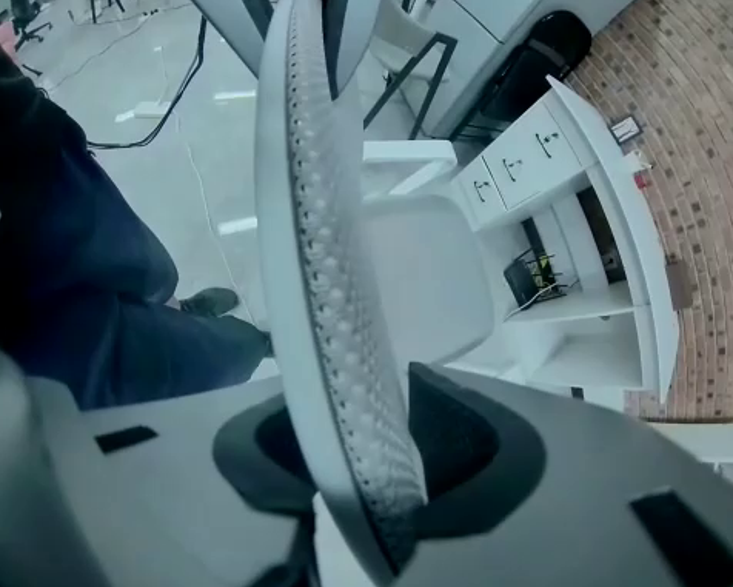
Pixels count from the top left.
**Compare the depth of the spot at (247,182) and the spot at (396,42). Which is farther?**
The spot at (247,182)

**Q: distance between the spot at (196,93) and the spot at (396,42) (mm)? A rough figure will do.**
Roughly 1035 millimeters

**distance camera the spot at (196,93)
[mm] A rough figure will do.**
Roughly 764 millimeters

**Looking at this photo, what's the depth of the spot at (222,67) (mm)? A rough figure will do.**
Roughly 810 millimeters

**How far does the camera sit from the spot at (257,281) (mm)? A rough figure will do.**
Roughly 802 millimeters

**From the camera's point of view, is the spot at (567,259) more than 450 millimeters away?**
Yes

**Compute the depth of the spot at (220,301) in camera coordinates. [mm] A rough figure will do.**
Roughly 732 millimeters

